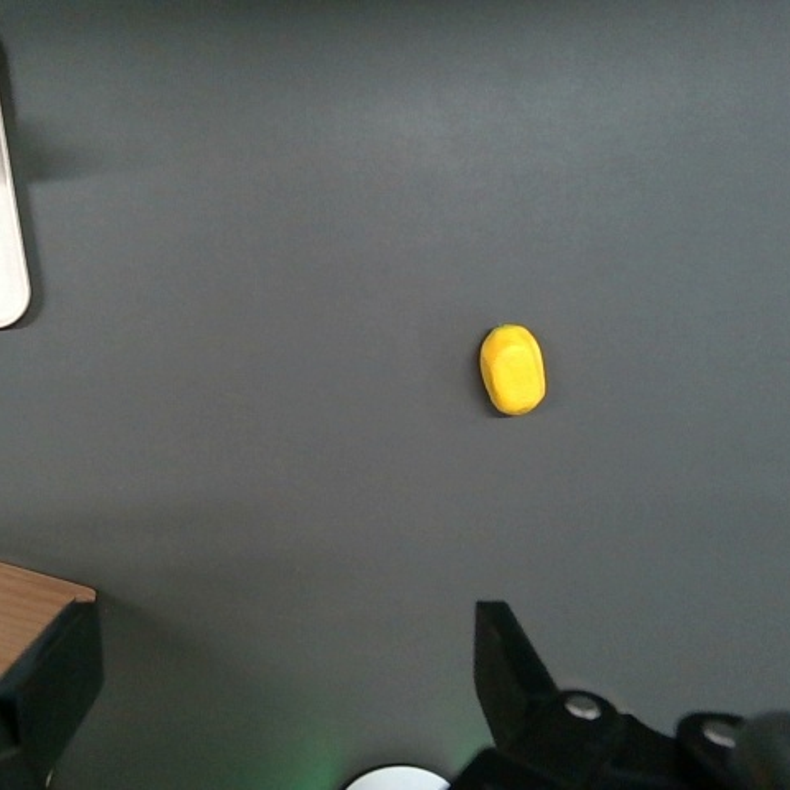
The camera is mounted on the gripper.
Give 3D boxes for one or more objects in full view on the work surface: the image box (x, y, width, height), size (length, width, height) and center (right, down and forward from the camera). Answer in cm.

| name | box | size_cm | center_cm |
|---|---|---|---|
| yellow oval object | [479, 324, 67, 92] | [7.7, 5.1, 4.2] | [10.1, -2.3, 57.8] |

